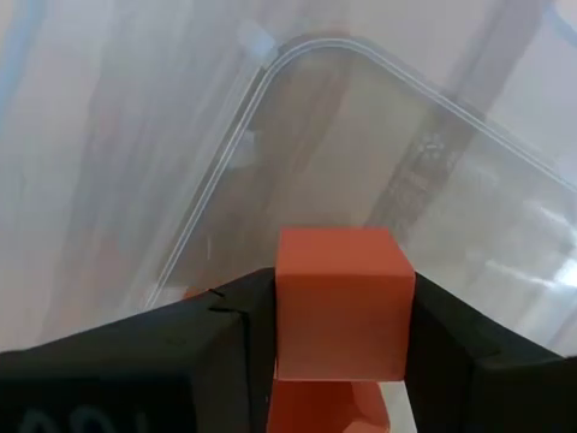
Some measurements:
the surface at (349, 117) to the surface at (441, 118) dist (centimetres) ... 2.7
the surface at (513, 267) to the surface at (266, 391) dist (centimetres) ... 9.3
the surface at (495, 27) to the surface at (464, 118) dist (centimetres) ... 2.5
distance from camera to the surface at (405, 217) (centimetres) ... 11.8
